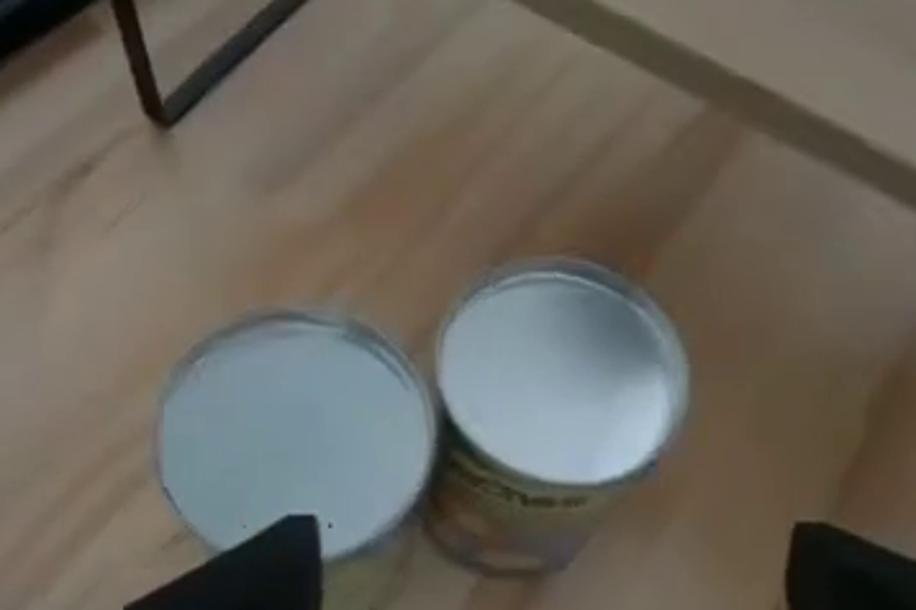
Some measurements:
Q1. Say how far the tool tip is from the can at pixel (558, 342). Answer in millimetres. Return JSON.
A1. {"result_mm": 124}

